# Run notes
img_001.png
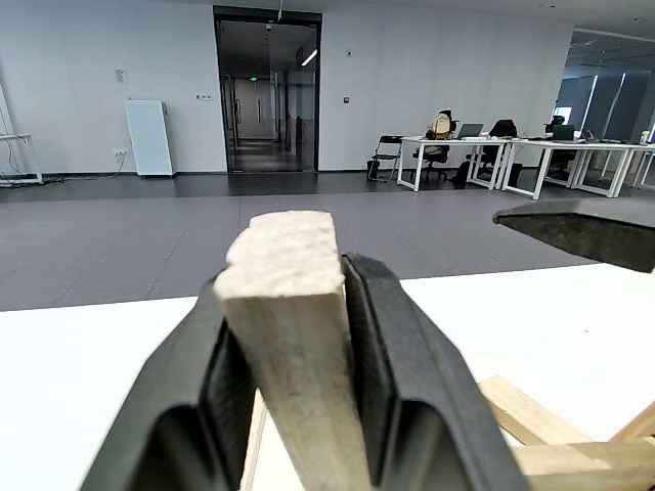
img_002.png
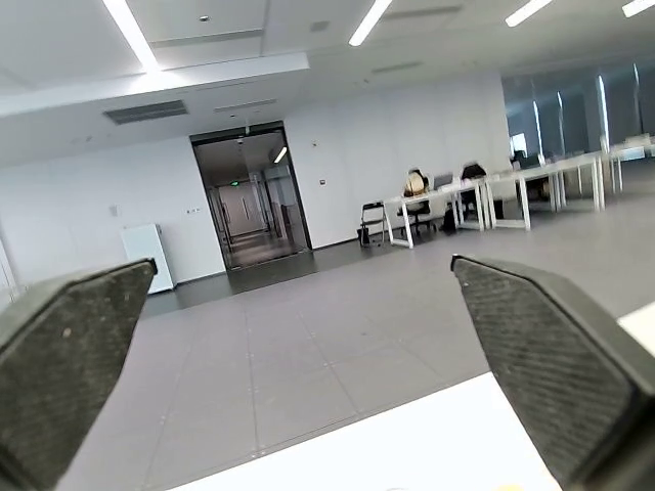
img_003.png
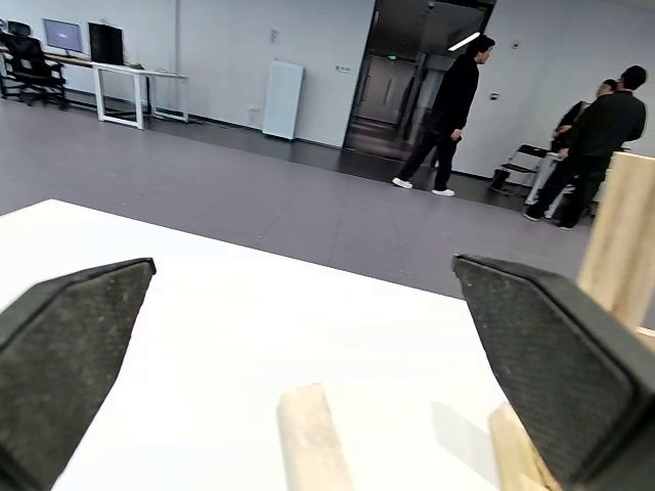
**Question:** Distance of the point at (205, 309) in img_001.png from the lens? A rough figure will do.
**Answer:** 67 mm.

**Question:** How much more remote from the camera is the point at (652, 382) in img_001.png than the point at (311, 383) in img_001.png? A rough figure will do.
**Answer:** 246 mm.

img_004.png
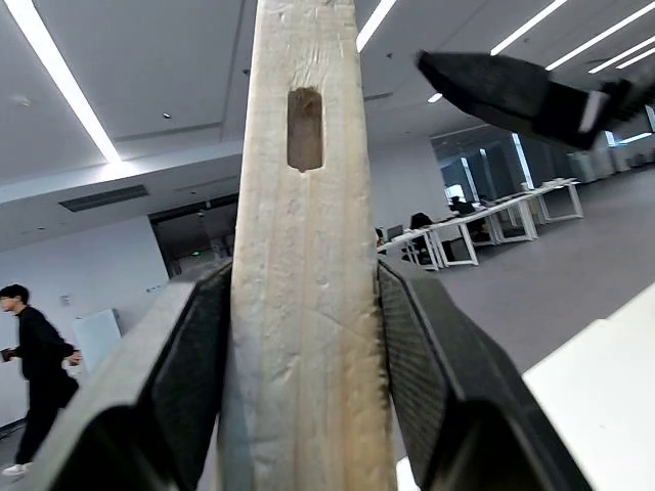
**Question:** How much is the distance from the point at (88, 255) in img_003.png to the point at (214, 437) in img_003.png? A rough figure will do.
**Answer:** 306 mm.

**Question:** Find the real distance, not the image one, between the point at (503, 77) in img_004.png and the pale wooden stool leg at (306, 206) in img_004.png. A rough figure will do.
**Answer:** 171 mm.

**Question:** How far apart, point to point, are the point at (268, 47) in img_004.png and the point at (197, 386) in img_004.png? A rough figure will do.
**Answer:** 104 mm.

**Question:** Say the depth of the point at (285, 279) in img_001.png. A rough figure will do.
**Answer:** 62 mm.

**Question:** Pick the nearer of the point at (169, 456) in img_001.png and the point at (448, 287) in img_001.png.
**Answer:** The point at (169, 456) in img_001.png.

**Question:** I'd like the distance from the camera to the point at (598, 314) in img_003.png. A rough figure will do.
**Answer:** 57 mm.

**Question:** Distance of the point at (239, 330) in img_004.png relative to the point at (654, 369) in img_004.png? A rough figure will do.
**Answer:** 654 mm.

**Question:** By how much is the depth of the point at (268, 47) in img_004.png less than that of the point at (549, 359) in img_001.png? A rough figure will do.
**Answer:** 242 mm.

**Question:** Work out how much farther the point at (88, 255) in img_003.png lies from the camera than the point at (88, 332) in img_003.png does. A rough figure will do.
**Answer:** 324 mm.

